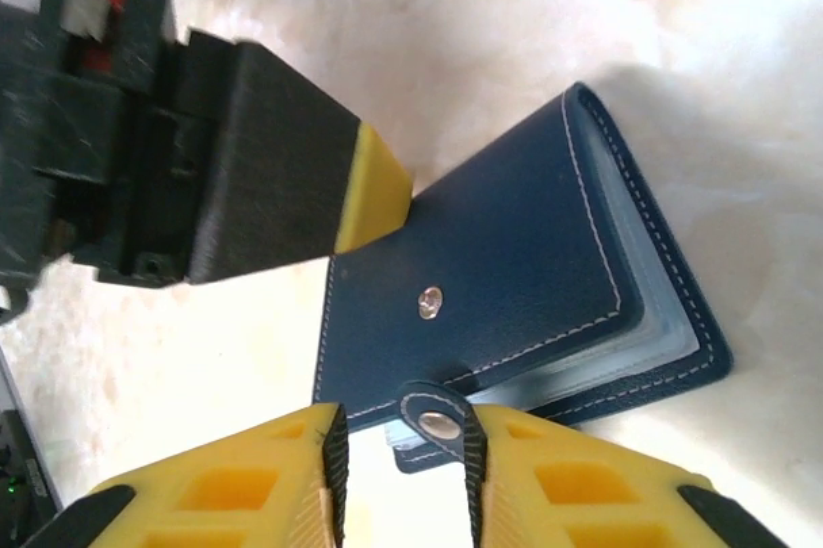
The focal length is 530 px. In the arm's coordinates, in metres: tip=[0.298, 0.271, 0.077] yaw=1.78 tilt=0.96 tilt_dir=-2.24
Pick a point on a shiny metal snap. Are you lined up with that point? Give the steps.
Shiny metal snap: at (437, 425)
Going straight down, the gripper lands at: (548, 407)
Offset right in the image ≈ -0.017 m
Offset up in the image ≈ -0.004 m
Image right, in the arm's axes = (cos(yaw), sin(yaw)) = (cos(1.78), sin(1.78)) = (-0.208, 0.978)
Image up, in the arm's axes = (-sin(yaw), cos(yaw)) = (-0.978, -0.208)
Move = offset right × image right + offset up × image up = -0.017 × (-0.208, 0.978) + (-0.004) × (-0.978, -0.208) = (0.007, -0.016) m
New position = tip + move = (0.298, 0.271) + (0.007, -0.016) = (0.305, 0.255) m
Length of the move = √(0.007² + (-0.016)²) = 0.017 m
Lined up (within 0.02 m)? 0.017 < 0.02, so yes
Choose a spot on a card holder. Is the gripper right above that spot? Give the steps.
Card holder: at (573, 318)
Going straight down, the gripper lands at: (548, 407)
Offset right in the image ≈ 0.018 m
Offset up in the image ≈ 0.020 m
Image right, in the arm's axes = (cos(yaw), sin(yaw)) = (cos(1.78), sin(1.78)) = (-0.208, 0.978)
Image up, in the arm's axes = (-sin(yaw), cos(yaw)) = (-0.978, -0.208)
Move = offset right × image right + offset up × image up = 0.018 × (-0.208, 0.978) + 0.020 × (-0.978, -0.208) = (-0.023, 0.013) m
New position = tip + move = (0.298, 0.271) + (-0.023, 0.013) = (0.275, 0.284) m
Length of the move = √((-0.023)² + 0.013²) = 0.026 m
Lined up (within 0.02 m)? 0.026 ≥ 0.02, so no
